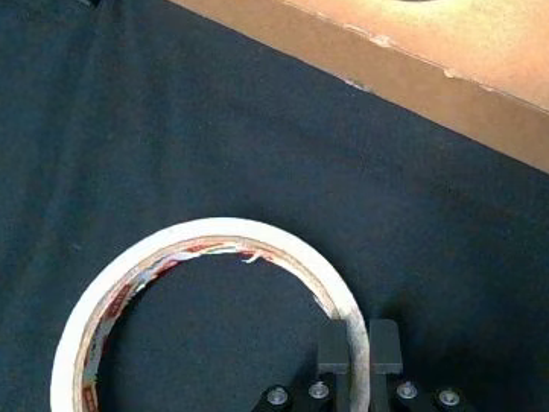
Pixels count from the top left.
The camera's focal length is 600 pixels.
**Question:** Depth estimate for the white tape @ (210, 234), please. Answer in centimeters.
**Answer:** 20.0cm

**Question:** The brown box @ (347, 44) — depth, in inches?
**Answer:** 7.7in

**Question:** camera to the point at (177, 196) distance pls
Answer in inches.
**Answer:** 8.6in

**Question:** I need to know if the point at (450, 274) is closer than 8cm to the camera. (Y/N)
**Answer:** N

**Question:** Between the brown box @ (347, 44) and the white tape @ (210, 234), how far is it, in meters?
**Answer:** 0.077m

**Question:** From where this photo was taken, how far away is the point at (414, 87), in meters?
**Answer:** 0.194m

